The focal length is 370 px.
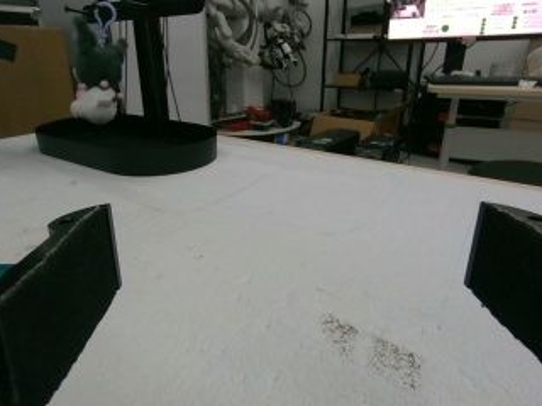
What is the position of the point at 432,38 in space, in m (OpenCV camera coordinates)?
(0.662, -0.679, 1.538)

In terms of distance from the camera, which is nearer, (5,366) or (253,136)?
(5,366)

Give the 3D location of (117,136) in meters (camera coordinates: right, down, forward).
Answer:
(-0.248, -0.108, 0.581)

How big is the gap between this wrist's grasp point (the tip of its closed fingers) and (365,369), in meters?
0.10

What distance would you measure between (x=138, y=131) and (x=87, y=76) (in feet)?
0.37

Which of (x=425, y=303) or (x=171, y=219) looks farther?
(x=171, y=219)

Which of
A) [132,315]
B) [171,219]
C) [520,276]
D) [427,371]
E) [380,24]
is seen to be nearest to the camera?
[520,276]

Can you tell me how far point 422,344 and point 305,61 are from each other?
132.83 inches

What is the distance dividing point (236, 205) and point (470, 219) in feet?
0.65

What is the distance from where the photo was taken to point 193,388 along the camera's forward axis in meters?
0.15

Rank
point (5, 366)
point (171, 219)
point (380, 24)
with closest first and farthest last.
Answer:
point (5, 366)
point (171, 219)
point (380, 24)

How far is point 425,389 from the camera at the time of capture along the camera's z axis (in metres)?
0.16

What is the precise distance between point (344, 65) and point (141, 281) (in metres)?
3.31

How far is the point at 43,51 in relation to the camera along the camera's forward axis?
1.70m

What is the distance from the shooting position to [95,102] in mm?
512

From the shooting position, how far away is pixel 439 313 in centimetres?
20.1

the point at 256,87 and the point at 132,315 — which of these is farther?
the point at 256,87

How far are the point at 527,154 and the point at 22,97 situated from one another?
230.2cm

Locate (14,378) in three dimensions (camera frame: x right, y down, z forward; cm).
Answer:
(-4.0, 2.7, 5.5)

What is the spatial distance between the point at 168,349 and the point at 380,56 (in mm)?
3273

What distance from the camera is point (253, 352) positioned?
0.572ft

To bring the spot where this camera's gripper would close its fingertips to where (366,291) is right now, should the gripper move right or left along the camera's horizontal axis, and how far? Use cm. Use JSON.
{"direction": "right", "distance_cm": 5.3}

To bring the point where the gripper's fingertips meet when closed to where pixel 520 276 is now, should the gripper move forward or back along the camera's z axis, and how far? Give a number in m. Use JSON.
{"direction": "back", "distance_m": 0.035}

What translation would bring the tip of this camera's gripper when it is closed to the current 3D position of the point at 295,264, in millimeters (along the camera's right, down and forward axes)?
(13, 35, 132)

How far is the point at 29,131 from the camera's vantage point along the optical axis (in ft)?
5.67

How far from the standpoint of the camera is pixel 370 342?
18.2 centimetres

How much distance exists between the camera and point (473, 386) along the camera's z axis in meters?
0.16
